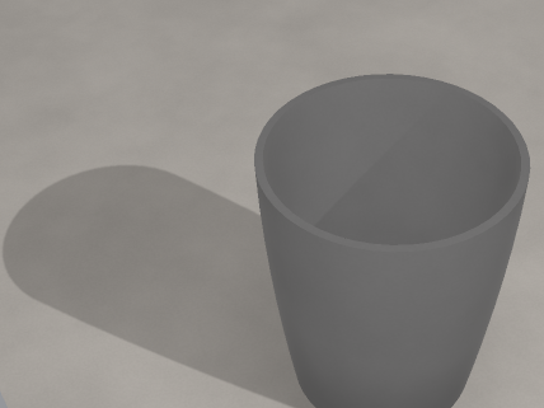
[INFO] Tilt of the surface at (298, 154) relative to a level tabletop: 88°
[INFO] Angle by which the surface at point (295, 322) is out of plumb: 5°
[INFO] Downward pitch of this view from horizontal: 43°
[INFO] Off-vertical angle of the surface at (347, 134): 2°
